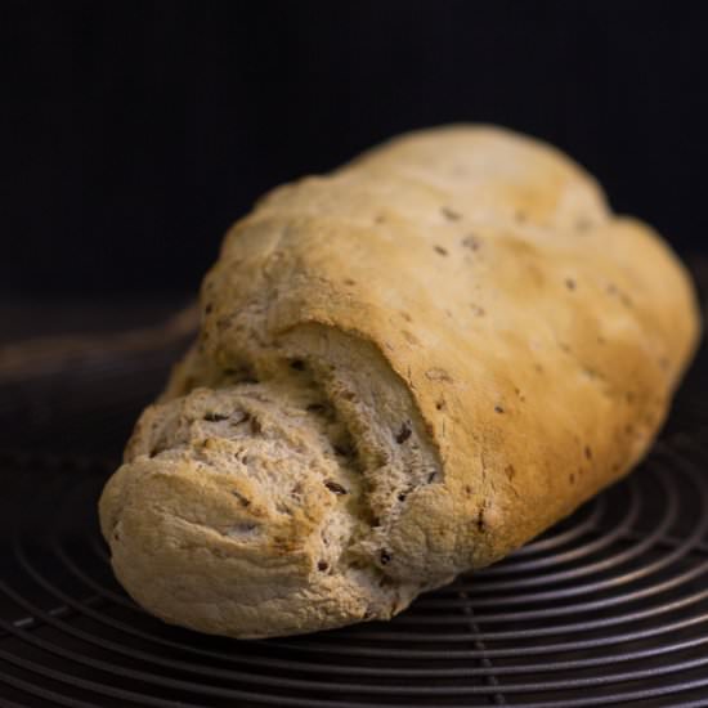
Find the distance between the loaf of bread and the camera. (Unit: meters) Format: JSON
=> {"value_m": 0.452}
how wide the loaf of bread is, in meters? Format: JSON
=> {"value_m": 0.117}
